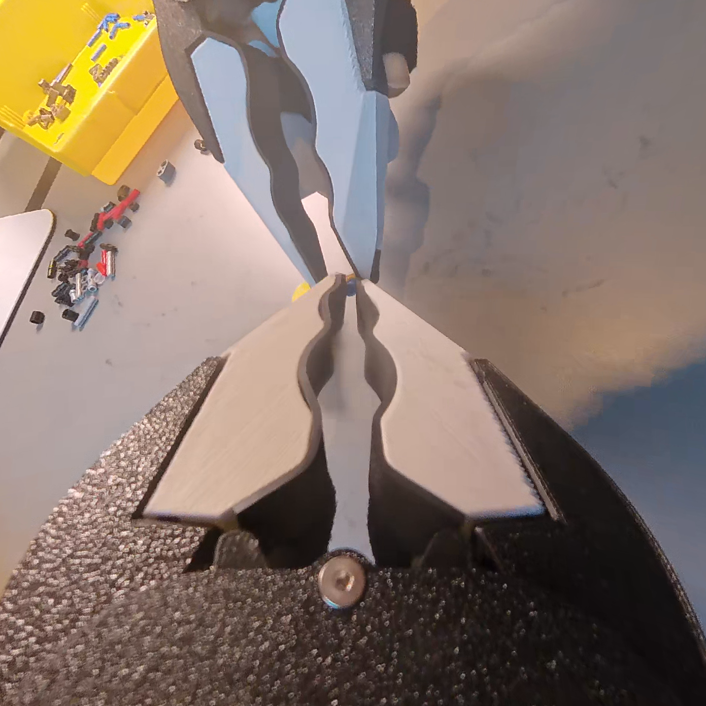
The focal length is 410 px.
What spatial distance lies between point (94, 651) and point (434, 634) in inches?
1.51

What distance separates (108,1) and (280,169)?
511 mm

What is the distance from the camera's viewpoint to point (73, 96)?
42.7cm

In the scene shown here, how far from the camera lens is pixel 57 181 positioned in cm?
38.8

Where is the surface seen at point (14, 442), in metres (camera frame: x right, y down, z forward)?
(-0.227, 0.058, 0.282)

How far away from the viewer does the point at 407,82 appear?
13.5 centimetres

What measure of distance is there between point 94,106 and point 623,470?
387 millimetres

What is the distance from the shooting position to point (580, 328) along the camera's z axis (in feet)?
0.517

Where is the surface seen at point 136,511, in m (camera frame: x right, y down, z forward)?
(-0.034, 0.024, 0.066)

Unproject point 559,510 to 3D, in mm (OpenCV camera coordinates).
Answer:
(33, 24, 67)

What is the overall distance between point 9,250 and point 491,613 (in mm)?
479

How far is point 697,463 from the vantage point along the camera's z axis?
13.2 centimetres

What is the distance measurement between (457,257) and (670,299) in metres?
0.082

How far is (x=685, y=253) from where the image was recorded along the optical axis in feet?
0.492

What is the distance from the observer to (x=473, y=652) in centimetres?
4.9

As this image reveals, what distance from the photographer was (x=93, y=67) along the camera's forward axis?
40.9cm

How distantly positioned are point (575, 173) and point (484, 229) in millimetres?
45

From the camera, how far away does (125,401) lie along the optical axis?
25.1 cm
